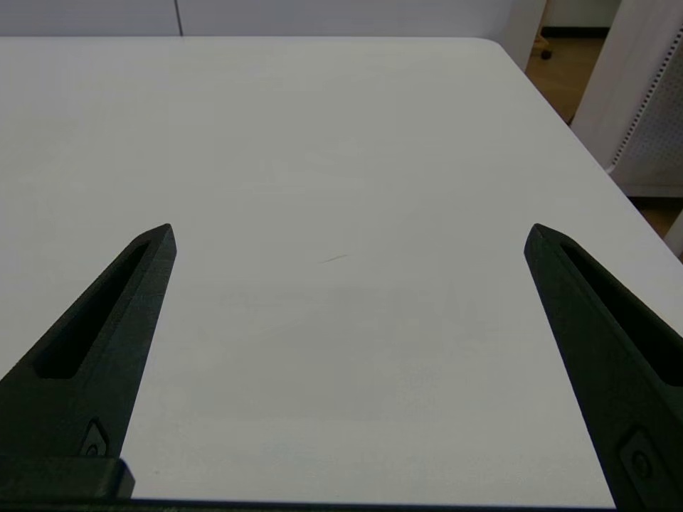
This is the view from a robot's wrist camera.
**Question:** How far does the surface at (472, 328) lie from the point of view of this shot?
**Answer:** 309 millimeters

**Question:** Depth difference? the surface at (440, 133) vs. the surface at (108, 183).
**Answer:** 82 millimeters

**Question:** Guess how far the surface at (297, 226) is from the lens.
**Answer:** 364 millimeters

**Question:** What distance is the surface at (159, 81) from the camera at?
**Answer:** 526 millimeters

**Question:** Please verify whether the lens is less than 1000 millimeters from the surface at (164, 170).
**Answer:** Yes

